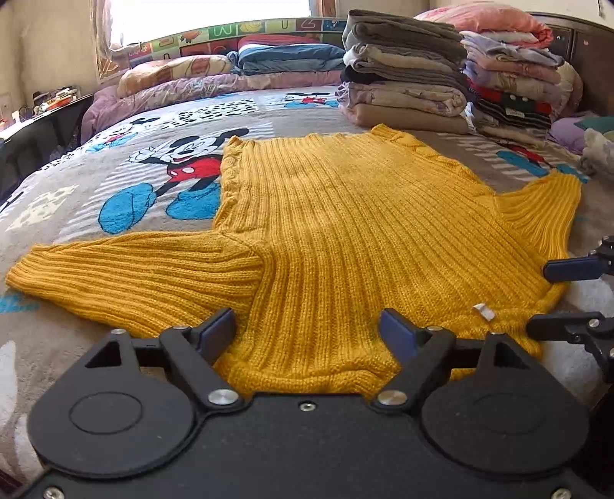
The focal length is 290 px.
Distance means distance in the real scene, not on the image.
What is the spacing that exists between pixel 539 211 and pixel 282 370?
0.967 ft

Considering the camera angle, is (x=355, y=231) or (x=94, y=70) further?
(x=94, y=70)

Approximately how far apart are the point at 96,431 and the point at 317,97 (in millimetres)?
951

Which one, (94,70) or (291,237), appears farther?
(94,70)

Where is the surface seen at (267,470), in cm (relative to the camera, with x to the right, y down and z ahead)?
(-0.7, 4.1, 4.0)

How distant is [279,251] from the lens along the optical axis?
18.7cm

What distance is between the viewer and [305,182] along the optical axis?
0.271 m

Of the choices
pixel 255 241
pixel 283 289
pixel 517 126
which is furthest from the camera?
pixel 517 126

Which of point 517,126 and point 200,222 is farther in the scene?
point 517,126

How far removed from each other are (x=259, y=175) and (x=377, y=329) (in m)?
0.209

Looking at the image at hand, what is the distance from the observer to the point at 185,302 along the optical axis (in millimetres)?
156

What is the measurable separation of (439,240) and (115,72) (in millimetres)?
1973

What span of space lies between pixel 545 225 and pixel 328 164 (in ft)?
0.791

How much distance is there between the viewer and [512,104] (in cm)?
44.6

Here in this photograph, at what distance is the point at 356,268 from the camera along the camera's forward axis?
178 mm

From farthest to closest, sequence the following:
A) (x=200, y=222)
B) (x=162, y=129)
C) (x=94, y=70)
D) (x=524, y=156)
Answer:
(x=94, y=70) → (x=162, y=129) → (x=524, y=156) → (x=200, y=222)

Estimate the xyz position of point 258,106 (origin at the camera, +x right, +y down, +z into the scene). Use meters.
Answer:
(-0.140, -0.392, 0.724)

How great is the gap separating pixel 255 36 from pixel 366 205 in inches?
64.23

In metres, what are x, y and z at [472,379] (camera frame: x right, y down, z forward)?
(0.043, 0.035, 0.060)

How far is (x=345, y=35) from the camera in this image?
0.487m

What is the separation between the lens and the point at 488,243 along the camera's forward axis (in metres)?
0.195

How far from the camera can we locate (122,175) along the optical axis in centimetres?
38.5

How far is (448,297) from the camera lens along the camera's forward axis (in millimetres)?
154
